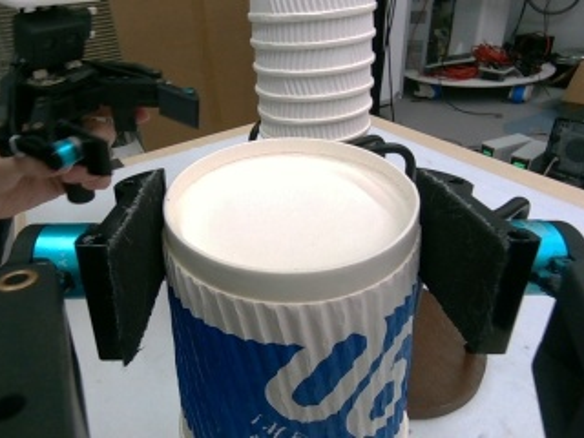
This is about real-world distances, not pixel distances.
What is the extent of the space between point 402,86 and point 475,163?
2.331m

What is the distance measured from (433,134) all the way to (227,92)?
1158mm

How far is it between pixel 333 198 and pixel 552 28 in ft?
12.209

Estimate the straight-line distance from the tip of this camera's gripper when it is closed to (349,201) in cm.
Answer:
2.4

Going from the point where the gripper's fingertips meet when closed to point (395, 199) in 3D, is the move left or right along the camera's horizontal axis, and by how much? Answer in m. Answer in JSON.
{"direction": "right", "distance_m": 0.025}

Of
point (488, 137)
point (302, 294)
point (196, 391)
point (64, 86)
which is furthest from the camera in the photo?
point (488, 137)

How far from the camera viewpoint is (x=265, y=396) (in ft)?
0.277

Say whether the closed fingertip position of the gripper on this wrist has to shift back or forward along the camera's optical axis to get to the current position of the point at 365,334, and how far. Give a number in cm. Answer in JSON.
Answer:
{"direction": "back", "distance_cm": 3.1}

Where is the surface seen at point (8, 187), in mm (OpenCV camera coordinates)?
(-214, -24, 280)

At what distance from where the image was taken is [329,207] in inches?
3.74

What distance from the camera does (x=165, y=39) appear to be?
1.688m

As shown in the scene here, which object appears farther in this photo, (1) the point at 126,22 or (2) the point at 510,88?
(2) the point at 510,88

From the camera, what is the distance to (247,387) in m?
0.084

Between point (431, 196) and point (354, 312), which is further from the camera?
point (431, 196)

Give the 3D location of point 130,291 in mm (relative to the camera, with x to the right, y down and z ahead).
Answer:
(-33, 15, 77)

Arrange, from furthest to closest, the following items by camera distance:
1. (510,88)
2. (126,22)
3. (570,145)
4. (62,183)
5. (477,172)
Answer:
(510,88), (126,22), (570,145), (477,172), (62,183)

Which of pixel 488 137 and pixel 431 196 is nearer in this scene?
pixel 431 196

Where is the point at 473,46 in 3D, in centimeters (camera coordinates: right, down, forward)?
(123.4, -118.1, 281.2)

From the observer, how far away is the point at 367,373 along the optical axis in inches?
3.42

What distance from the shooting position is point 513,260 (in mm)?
74

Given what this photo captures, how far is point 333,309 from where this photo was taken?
76 millimetres

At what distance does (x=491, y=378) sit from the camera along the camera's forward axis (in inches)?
10.11

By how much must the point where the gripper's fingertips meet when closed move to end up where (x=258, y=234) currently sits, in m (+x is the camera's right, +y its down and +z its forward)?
(-0.006, -0.003, -0.027)

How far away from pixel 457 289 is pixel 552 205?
0.404 m

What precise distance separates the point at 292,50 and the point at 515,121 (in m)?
2.519

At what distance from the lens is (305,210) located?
0.307ft

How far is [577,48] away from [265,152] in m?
3.646
